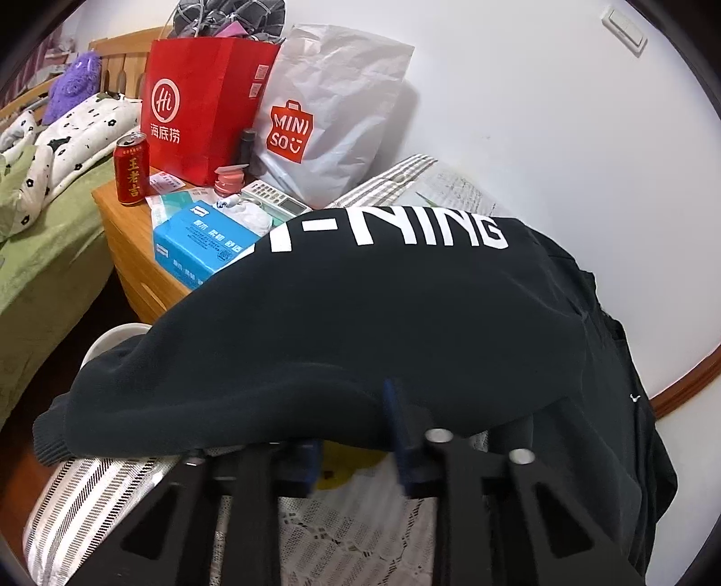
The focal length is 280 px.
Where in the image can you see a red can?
[132, 169]

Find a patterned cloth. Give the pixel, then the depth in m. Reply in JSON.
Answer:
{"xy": [352, 541], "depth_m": 0.087}

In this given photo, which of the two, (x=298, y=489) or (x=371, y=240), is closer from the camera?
(x=298, y=489)

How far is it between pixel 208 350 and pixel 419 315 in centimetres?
11.5

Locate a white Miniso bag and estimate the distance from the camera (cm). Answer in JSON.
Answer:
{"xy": [334, 117], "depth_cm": 33.8}

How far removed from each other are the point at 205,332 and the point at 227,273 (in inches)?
1.39

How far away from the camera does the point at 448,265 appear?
0.657 feet

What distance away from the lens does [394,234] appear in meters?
0.194

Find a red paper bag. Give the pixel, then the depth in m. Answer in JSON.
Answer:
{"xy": [203, 103], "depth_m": 0.280}

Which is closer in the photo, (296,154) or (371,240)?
(371,240)

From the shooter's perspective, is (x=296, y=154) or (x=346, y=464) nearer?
(x=346, y=464)

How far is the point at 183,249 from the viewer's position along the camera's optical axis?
0.843 ft

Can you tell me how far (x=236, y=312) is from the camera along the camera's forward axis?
121 millimetres

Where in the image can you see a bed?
(45, 234)

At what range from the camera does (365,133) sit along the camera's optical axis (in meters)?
0.380

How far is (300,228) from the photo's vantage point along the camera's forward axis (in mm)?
166

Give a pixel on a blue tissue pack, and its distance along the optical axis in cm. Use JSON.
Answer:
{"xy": [198, 243], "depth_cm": 26.7}

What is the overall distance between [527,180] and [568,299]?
0.249m

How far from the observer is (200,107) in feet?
0.932

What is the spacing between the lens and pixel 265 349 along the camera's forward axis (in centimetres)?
11.8

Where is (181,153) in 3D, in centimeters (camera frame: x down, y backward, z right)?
(-26.8, -34.3, -29.2)

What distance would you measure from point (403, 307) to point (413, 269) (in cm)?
3.5

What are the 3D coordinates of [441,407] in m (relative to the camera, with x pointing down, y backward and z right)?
(0.045, -0.125, 0.041)
